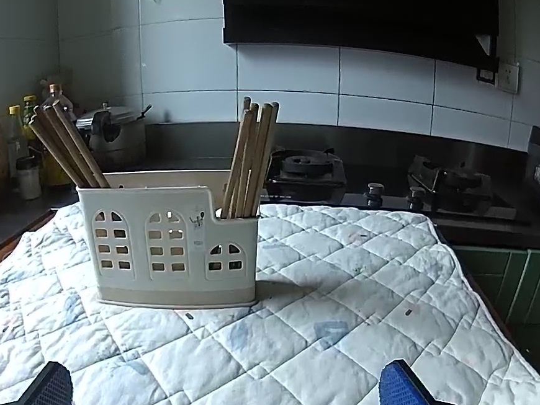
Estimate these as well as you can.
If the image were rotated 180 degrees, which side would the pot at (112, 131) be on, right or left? right
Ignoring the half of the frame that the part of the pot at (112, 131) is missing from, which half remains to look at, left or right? left
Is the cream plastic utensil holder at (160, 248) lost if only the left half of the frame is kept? no
